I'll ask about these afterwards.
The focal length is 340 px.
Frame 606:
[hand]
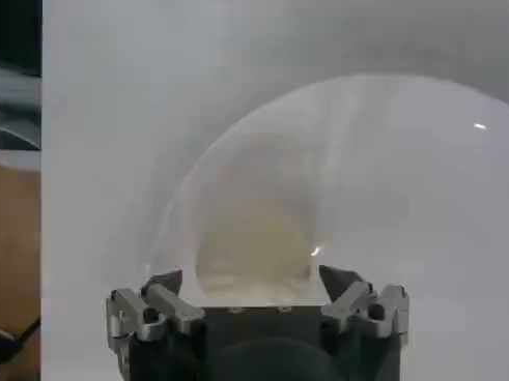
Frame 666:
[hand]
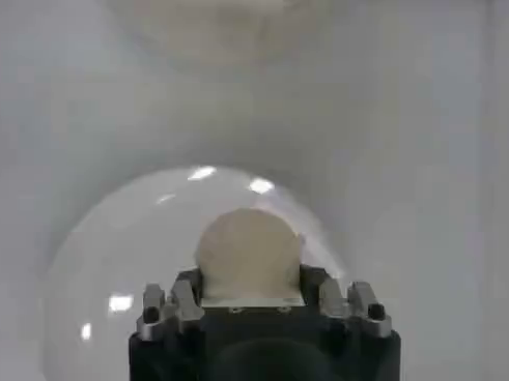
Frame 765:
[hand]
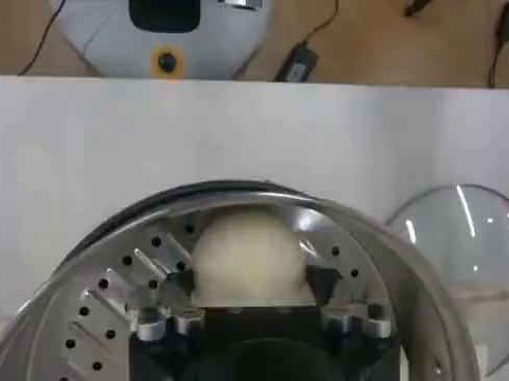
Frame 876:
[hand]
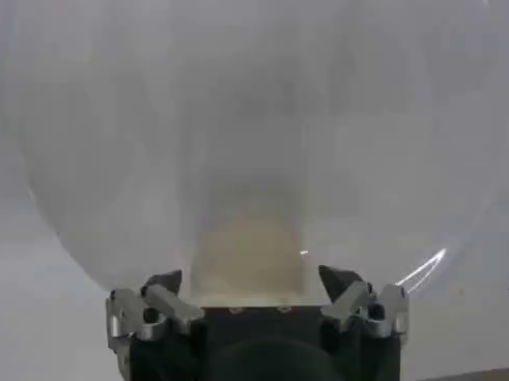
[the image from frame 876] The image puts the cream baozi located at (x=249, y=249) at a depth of 24.2cm.
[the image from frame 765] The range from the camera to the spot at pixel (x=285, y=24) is 122.6cm.
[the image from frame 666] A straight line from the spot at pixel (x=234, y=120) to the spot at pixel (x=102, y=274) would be 21.3cm long.
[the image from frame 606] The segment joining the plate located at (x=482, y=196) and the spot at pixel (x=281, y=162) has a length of 14.0cm.
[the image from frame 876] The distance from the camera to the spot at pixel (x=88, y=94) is 20.4cm.
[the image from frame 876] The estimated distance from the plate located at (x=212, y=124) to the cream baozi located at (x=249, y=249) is 9.0cm.
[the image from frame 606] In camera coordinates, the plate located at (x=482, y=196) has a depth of 23.8cm.
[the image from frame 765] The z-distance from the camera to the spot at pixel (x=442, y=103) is 46.2cm.
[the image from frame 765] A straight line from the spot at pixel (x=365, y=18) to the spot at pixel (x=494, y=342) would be 119.2cm long.
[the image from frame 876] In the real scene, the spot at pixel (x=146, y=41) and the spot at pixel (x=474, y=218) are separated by 26.4cm, point to point.
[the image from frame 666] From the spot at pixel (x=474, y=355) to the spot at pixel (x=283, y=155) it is 32.8cm.
